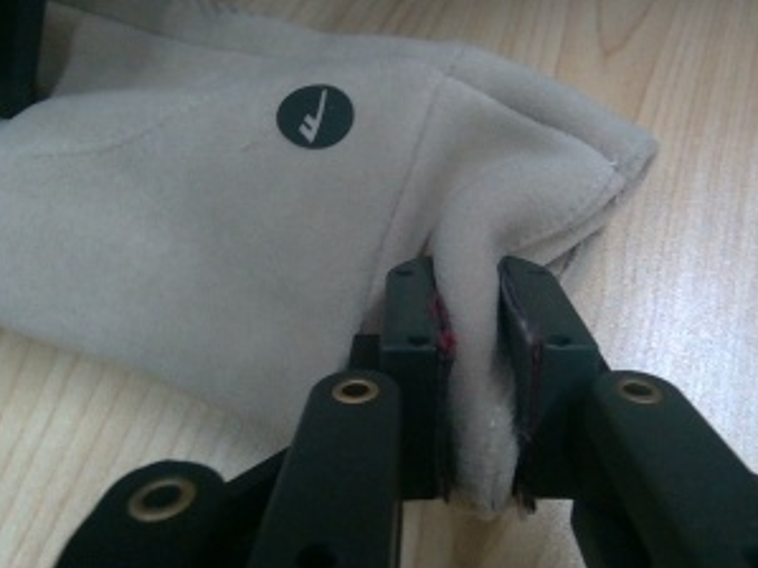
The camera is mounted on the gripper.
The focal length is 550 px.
I need the width of the round dark logo. [inches] Use a full sentence. -> Measured across, the round dark logo comes to 0.7 in.
How far off is the round dark logo from whoever took this picture (inches)? Use a full sentence. -> The round dark logo is at a depth of 5.1 in.
